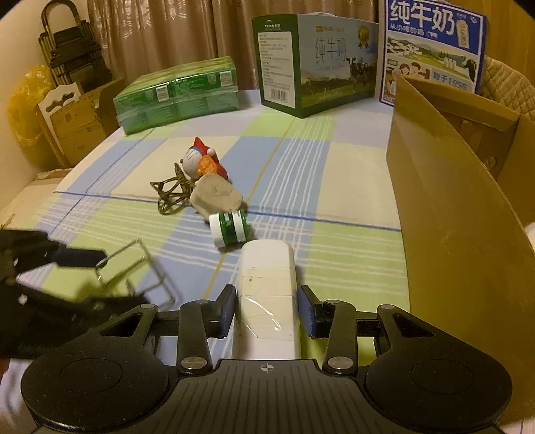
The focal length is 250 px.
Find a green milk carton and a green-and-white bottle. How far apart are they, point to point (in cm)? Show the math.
Green milk carton: pixel (311, 63), depth ≈ 36.2 cm
Green-and-white bottle: pixel (229, 229), depth ≈ 21.8 cm
Offset in the image plane ≈ 31.0 cm
Depth offset = 36.2 - 21.8 = 14.4 cm
Distance = √(offset in the image plane² + depth offset²) = √(31.0² + 14.4²) = 34.2 cm
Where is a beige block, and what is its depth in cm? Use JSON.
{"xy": [216, 197], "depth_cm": 23.9}
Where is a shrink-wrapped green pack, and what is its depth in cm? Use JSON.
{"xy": [177, 93], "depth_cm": 42.6}
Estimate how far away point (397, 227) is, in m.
0.233
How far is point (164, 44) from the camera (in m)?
1.162
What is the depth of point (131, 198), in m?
0.304
